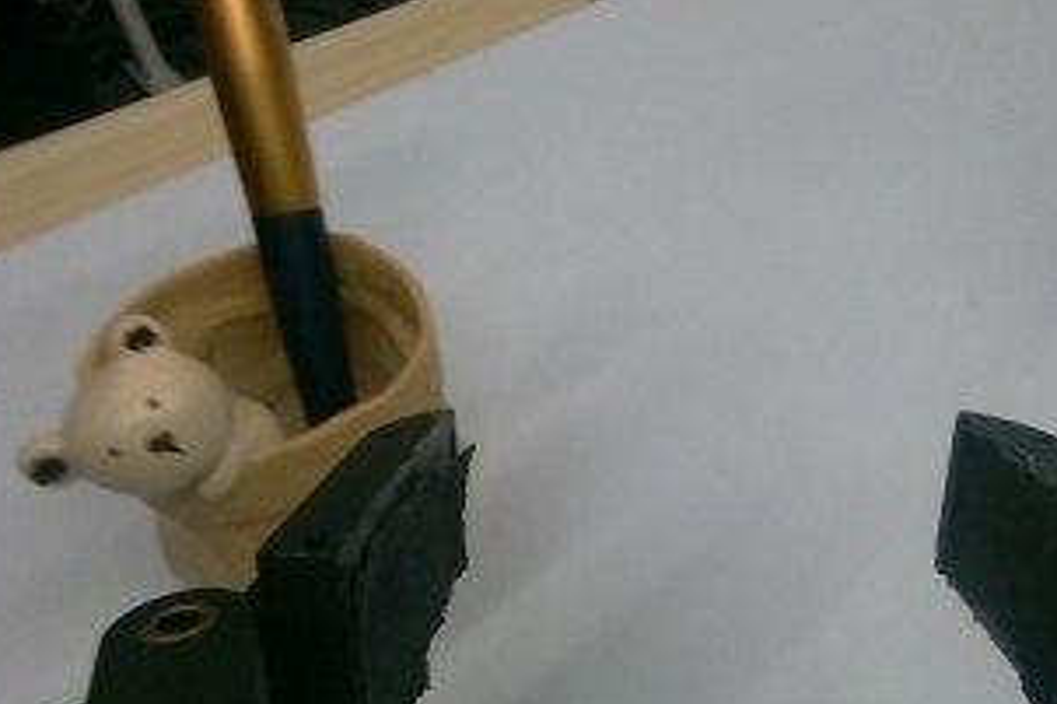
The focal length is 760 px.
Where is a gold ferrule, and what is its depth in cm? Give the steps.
Location: (274, 194)
Endpoints: (222, 108), (297, 91)
Apparent size = sqrt((297 - 222)**2 + (108 - 91)**2) = 77 px
Real size ~ 1.6 cm
Distance from the camera = focal length * real size / apparent size = 760 * 1.6 / 77 = 15.8 cm
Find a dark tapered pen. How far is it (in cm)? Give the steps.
Location: (243, 26)
Endpoints: (253, 209), (318, 194)
Apparent size = sqrt((318 - 253)**2 + (209 - 194)**2) = 67 px
Real size ~ 1.5 cm
Distance from the camera = focal length * real size / apparent size = 760 * 1.5 / 67 = 17.0 cm
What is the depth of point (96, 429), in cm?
13.2
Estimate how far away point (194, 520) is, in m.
0.162
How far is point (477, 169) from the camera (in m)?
0.328
